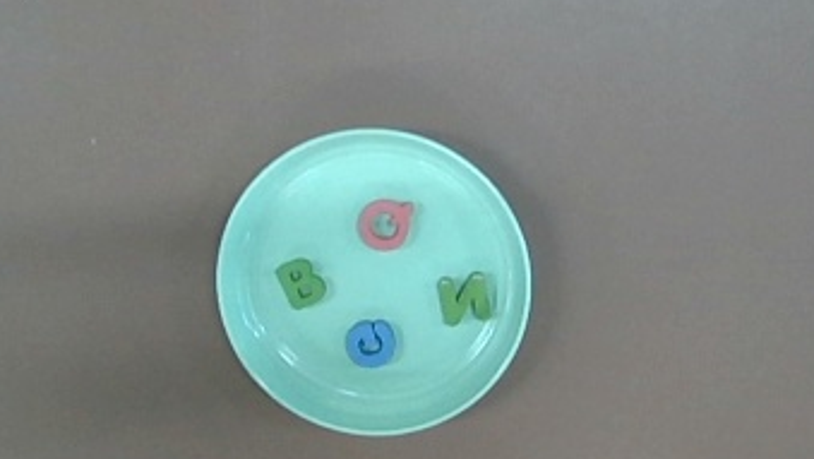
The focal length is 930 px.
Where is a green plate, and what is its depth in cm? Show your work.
Position in the image: (373, 267)
Edge pixels: (217, 282), (529, 282)
Size in the image = 529 - 217 = 312 px
Actual size: about 19.8 cm
Depth = focal length * actual size / size in the image = 930 * 19.8 / 312 = 59.0 cm
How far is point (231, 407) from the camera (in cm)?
63.0
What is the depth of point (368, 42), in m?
0.579
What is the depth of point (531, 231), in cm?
60.1
